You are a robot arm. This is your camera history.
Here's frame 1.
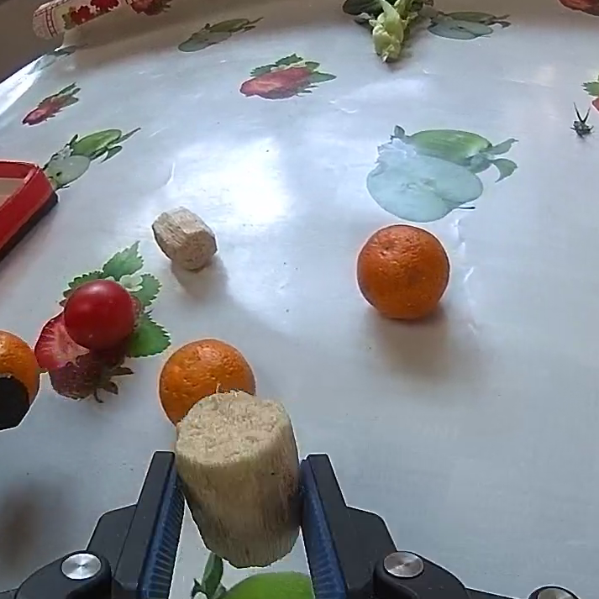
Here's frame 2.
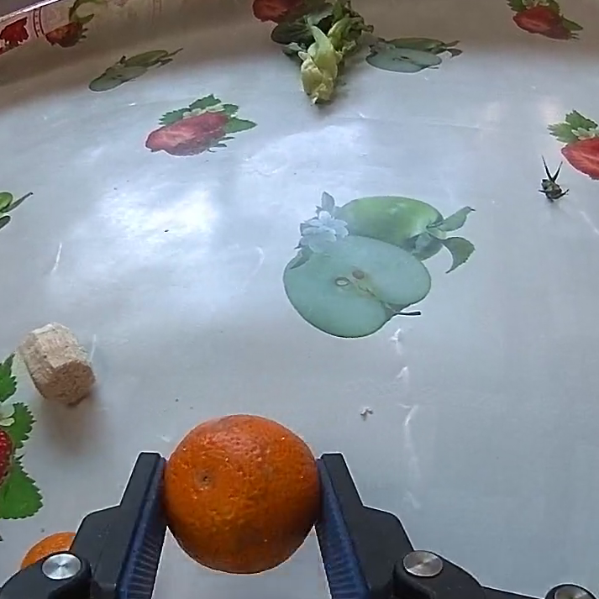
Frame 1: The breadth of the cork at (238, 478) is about 2.6cm.
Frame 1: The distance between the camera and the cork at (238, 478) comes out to 10.4cm.
